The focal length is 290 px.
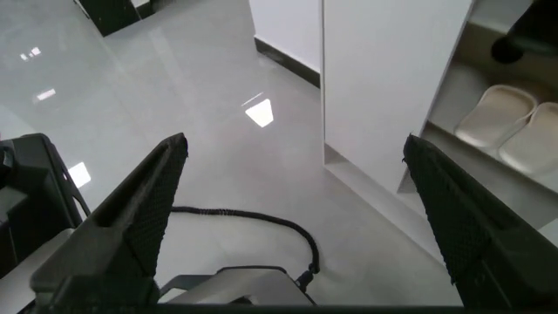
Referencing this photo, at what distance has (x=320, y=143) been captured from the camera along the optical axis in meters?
1.072

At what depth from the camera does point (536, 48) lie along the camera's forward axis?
0.329m

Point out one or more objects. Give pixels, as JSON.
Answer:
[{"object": "glossy grey floor", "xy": [218, 87]}]

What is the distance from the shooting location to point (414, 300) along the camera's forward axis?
2.354 ft

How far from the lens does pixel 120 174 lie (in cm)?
109.9
